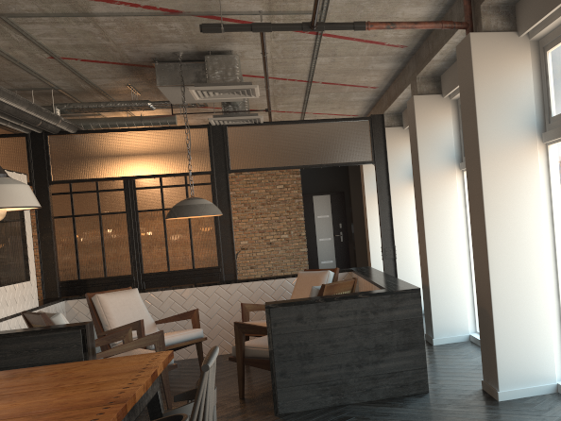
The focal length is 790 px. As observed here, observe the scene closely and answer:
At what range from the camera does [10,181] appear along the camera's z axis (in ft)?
12.2

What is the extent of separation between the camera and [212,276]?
1133 cm

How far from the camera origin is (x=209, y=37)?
736 centimetres

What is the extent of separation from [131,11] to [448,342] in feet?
14.4

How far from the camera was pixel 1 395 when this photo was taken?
371cm

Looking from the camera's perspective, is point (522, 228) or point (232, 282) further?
point (232, 282)

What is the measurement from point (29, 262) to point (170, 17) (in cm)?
304

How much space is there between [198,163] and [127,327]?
2773mm

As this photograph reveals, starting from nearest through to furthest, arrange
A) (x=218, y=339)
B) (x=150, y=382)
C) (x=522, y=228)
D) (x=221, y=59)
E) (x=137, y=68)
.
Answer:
(x=150, y=382) → (x=522, y=228) → (x=221, y=59) → (x=137, y=68) → (x=218, y=339)

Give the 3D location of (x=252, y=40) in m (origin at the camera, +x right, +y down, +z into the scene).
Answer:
(-0.22, -1.54, 7.50)

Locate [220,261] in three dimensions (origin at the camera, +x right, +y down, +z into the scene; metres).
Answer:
(-0.75, 0.70, 11.31)

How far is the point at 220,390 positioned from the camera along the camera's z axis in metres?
7.35

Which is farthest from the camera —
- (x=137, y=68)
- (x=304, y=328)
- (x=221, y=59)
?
(x=137, y=68)

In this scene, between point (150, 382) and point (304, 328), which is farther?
point (304, 328)

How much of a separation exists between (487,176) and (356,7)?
6.14 feet

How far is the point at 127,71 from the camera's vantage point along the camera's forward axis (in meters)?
8.76

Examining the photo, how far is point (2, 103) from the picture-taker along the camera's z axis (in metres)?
8.31

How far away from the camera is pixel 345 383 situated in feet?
19.9

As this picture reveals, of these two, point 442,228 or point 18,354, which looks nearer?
point 18,354

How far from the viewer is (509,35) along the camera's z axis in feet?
18.1

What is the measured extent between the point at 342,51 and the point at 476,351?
3.29 m

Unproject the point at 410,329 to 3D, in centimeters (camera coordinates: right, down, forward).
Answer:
(99, 93, 607)

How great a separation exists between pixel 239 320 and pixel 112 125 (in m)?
3.21
